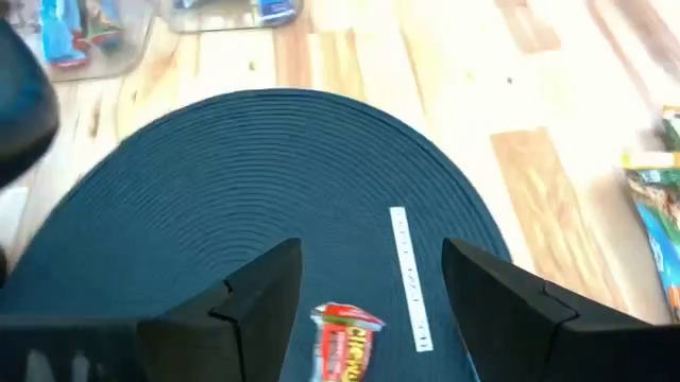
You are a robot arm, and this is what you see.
<question>So how far away from us is the point at (619, 132) in this picture?
a: 26 centimetres
b: 16 centimetres</question>
<answer>a: 26 centimetres</answer>
<question>So how far away from us is the point at (84, 245) in this picture?
a: 12 centimetres
b: 26 centimetres</question>
<answer>b: 26 centimetres</answer>
<question>So how far away from us is the point at (560, 74) in this picture?
a: 19 centimetres
b: 29 centimetres
c: 62 centimetres
d: 42 centimetres</question>
<answer>b: 29 centimetres</answer>
<question>So how far away from us is the point at (510, 155) in this picture?
a: 39 centimetres
b: 26 centimetres</question>
<answer>b: 26 centimetres</answer>
<question>So how far away from us is the point at (658, 136) in this picture?
a: 18 centimetres
b: 25 centimetres</question>
<answer>b: 25 centimetres</answer>
